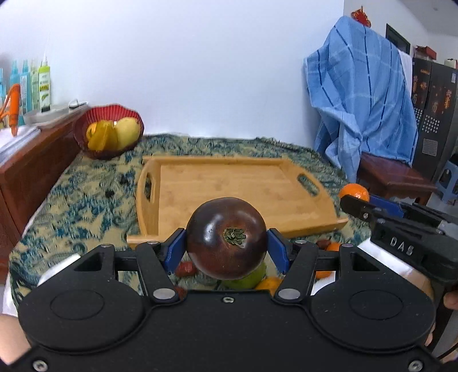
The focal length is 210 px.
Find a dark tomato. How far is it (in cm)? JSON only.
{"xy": [226, 237], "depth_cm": 12.8}
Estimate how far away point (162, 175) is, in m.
0.45
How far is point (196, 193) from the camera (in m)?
0.41
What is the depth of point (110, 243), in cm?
27.9
